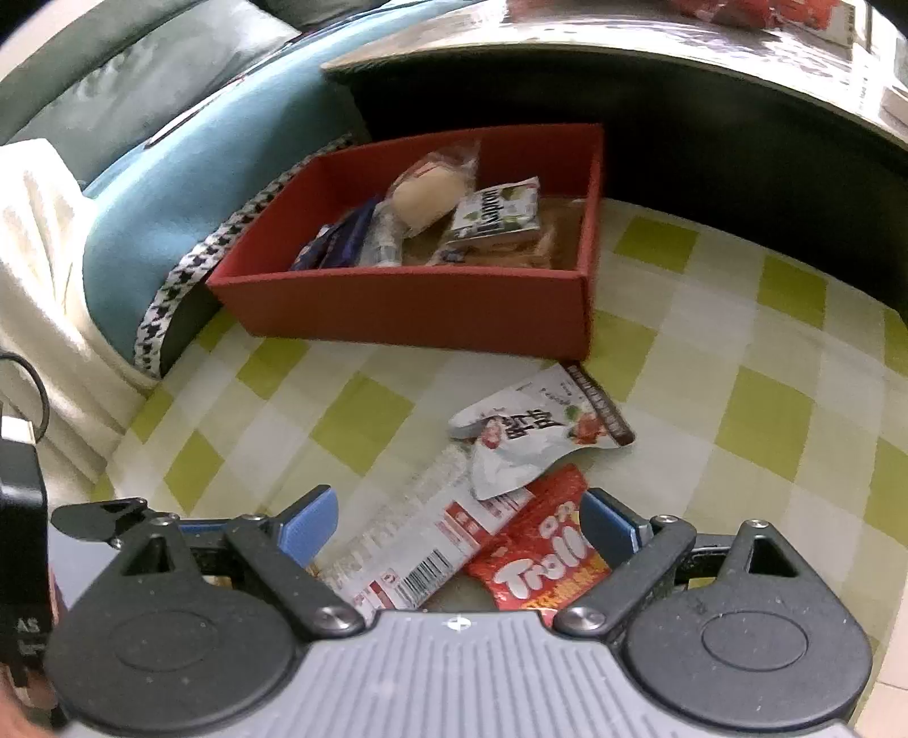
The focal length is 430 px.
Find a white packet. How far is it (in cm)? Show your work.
Location: (531, 424)
Edge pixels: (471, 454), (608, 397)
Size in the image = sqrt((608 - 471)^2 + (454 - 397)^2) = 148 px
Actual size ≈ 8.2 cm
Distance = focal length * actual size / size in the image = 430 * 8.2 / 148 = 23.8 cm
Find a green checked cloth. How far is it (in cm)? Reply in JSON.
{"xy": [758, 380], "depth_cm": 21.0}
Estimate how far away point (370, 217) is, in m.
0.316
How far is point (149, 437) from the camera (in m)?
0.313
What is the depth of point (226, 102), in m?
0.341
